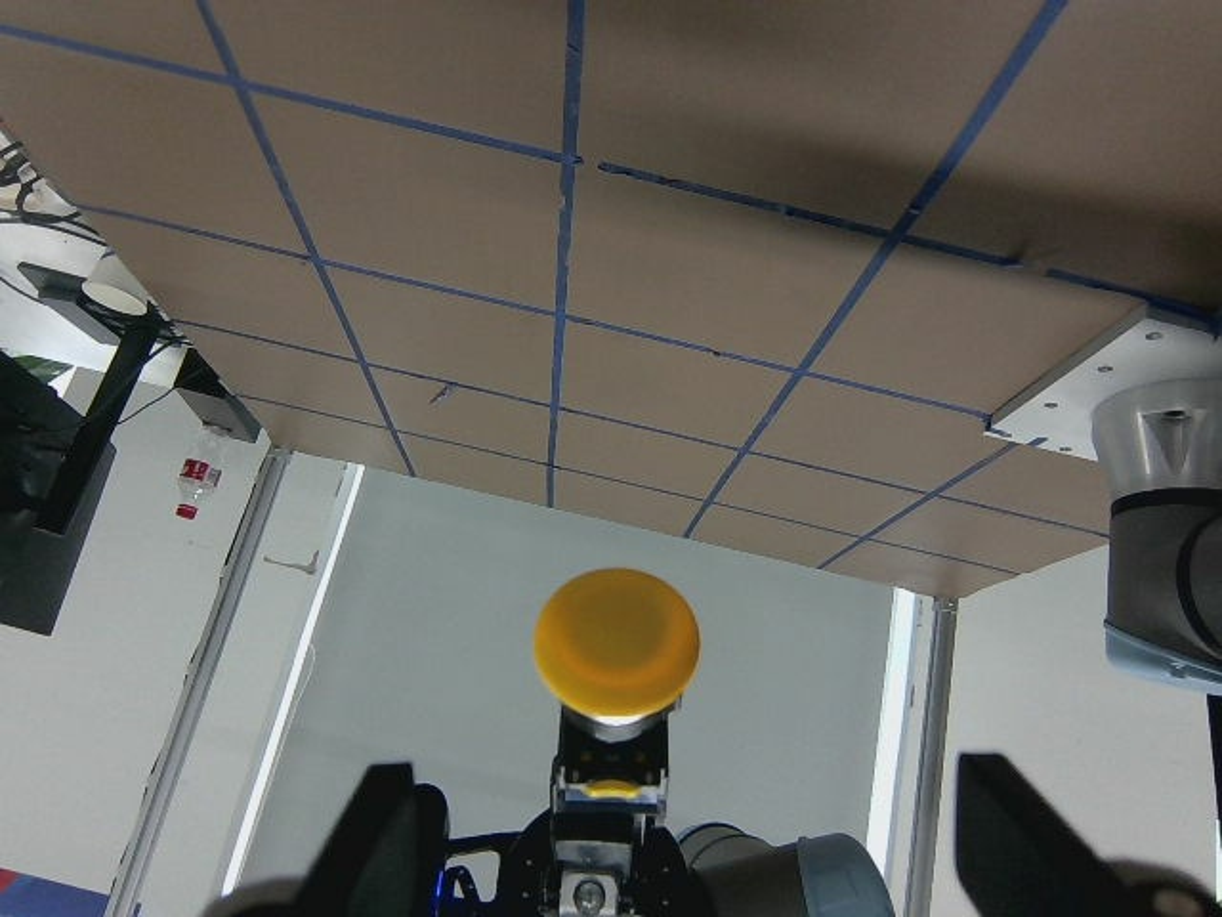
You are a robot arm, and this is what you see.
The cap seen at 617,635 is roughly 4 cm across.
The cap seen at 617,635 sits 21 cm from the camera.
